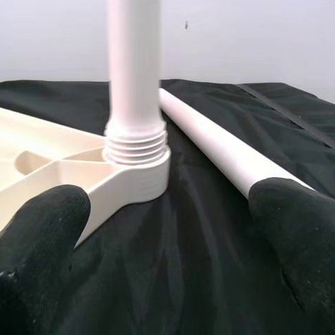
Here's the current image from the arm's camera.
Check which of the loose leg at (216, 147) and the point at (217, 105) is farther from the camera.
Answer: point at (217, 105)
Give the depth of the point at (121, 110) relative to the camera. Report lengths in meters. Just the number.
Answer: 0.179
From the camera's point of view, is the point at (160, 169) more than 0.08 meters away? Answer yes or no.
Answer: Yes.
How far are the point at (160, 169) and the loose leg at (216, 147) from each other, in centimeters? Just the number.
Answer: 6.2
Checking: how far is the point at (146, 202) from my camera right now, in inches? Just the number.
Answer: 8.1
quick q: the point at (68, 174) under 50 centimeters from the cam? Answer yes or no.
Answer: Yes.
